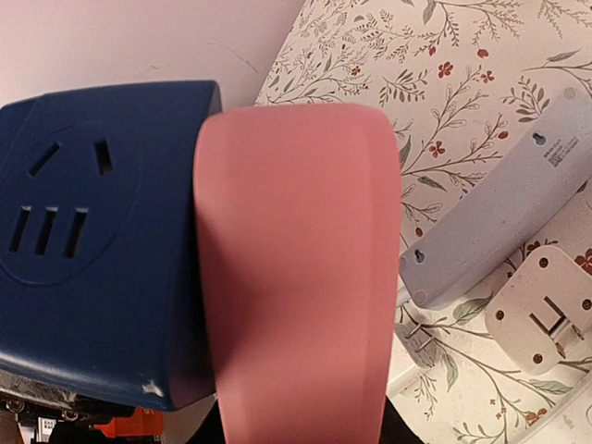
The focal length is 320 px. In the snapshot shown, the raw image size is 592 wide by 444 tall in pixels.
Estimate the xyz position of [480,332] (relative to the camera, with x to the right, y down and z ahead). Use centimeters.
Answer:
(11.8, 7.3, 17.2)

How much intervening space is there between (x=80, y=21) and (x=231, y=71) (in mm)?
323

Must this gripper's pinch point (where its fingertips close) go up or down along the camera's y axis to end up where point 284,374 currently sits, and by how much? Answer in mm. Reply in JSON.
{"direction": "up", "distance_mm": 26}

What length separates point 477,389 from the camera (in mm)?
160

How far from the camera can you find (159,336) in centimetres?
3.6

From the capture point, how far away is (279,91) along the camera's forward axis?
1.618ft

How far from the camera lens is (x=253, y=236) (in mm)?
46

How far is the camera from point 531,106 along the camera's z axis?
0.558 ft

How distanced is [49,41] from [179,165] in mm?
625

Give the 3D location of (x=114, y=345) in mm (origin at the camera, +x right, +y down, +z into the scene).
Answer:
(-25, 17, 35)

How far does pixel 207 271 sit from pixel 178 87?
3.8 centimetres

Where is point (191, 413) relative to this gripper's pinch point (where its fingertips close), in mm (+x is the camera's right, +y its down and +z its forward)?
(-195, 304, 388)

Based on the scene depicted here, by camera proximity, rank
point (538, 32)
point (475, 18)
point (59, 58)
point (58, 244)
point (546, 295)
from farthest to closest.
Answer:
point (59, 58) → point (475, 18) → point (538, 32) → point (546, 295) → point (58, 244)

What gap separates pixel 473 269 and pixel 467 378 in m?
0.076

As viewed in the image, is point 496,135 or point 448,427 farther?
point 496,135

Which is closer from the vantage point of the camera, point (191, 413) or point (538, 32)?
point (538, 32)

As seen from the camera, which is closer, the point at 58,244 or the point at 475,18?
the point at 58,244

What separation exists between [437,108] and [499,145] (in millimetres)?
71

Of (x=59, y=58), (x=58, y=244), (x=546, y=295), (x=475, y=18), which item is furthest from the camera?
(x=59, y=58)

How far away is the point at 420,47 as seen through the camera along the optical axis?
0.872ft

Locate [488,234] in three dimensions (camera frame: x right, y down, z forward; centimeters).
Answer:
(11.0, 0.8, 15.9)

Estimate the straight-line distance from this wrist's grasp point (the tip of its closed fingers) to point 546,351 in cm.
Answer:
13.8

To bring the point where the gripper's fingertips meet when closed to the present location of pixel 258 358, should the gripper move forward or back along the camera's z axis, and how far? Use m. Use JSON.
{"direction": "back", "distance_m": 0.045}

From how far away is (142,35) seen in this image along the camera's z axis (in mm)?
467

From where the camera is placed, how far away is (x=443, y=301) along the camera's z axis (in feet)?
0.607

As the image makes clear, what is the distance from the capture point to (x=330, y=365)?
4.8cm

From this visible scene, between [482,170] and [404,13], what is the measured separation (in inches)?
8.74
